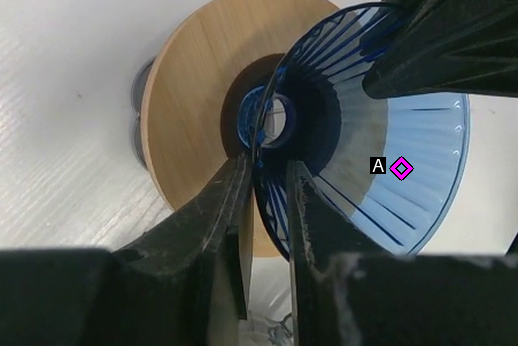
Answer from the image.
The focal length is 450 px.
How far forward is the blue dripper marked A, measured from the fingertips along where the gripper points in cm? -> 2.0
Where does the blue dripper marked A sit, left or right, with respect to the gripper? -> right
